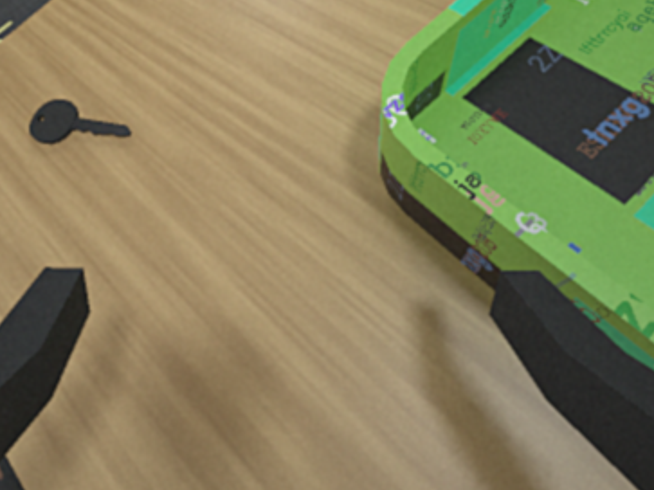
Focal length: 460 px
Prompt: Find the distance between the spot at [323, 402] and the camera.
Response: approximately 15.6 cm

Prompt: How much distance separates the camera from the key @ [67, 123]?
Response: approximately 19.0 cm

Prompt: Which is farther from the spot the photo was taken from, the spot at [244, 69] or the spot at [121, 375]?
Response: the spot at [244, 69]

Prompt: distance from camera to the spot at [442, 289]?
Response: approximately 16.3 cm

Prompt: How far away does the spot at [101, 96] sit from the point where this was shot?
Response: approximately 19.7 cm

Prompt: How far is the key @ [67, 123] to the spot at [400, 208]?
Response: approximately 15.1 cm

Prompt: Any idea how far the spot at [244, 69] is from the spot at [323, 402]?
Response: approximately 13.6 cm

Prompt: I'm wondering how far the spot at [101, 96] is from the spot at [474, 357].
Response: approximately 18.5 cm

